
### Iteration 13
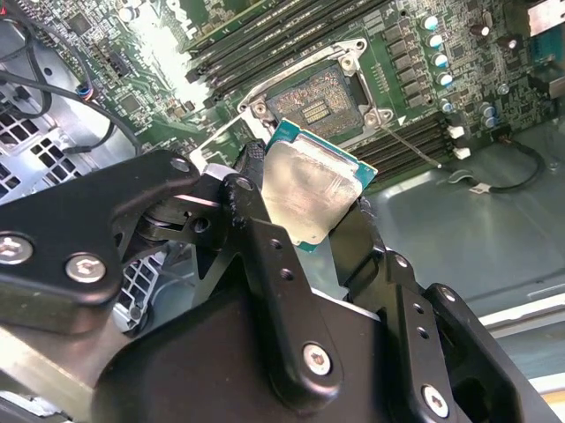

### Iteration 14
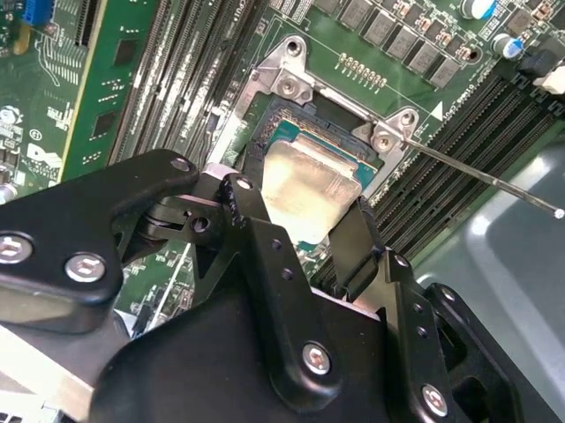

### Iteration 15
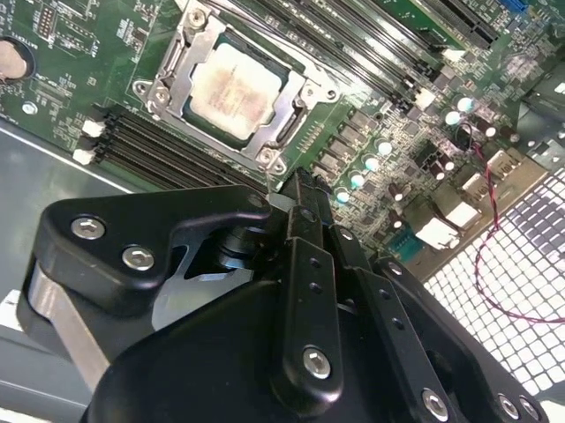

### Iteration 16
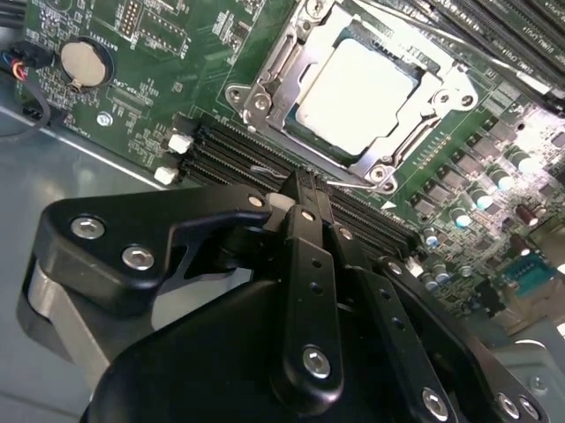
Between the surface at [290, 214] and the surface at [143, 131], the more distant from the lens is the surface at [143, 131].
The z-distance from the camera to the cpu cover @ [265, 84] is 16 centimeters.
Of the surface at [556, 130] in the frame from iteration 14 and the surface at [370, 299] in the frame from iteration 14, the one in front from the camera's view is the surface at [370, 299] in the frame from iteration 14.
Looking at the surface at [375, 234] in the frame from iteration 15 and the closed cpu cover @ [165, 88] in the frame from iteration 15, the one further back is the surface at [375, 234] in the frame from iteration 15.
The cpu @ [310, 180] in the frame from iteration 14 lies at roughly 14 centimeters from the camera.
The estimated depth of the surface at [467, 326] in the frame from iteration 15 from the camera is 19 centimeters.
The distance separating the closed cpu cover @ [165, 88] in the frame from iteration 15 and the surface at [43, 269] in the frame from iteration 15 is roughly 15 centimeters.
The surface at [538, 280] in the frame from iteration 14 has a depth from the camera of 14 centimeters.
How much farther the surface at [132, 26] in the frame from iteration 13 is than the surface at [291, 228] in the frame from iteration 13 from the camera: 8 centimeters.
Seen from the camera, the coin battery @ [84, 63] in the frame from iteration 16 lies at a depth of 16 centimeters.
